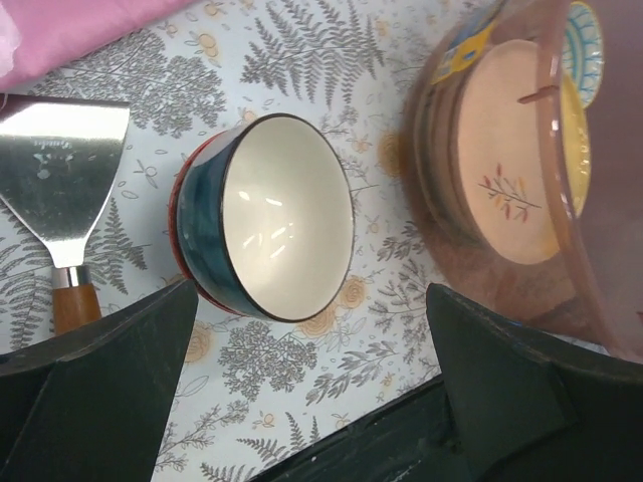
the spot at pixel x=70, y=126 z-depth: 23.0 cm.
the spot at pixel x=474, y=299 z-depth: 44.3 cm.
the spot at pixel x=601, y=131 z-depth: 53.3 cm.
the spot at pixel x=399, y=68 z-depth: 39.0 cm.
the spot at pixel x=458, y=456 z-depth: 43.6 cm.
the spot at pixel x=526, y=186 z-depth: 37.3 cm.
